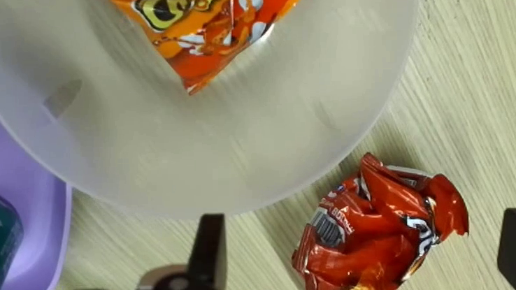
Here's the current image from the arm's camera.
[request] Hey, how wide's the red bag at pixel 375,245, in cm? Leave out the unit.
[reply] 7.6
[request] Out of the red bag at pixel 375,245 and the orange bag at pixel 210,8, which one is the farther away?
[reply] red bag
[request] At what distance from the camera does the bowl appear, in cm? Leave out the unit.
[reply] 28.6
